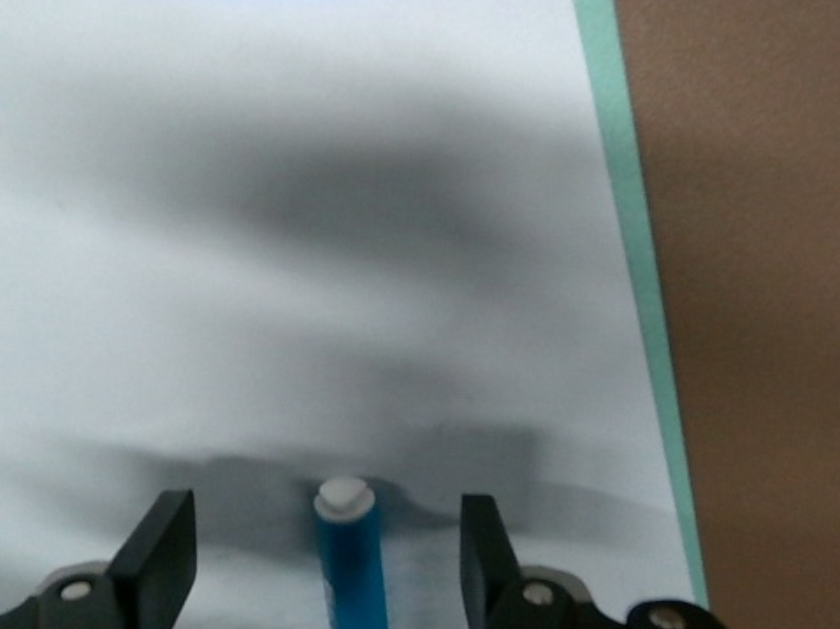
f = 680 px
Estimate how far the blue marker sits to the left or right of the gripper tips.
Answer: The lateral shift required before the jaws line up with the blue marker is 0.004 m to the right.
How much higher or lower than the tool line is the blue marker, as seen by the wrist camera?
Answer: For the arm to point straight at the blue marker, its up/down shift in the gripper's own frame is 0.020 m down.
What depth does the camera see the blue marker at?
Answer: The distance between the camera and the blue marker comes out to 0.171 m.
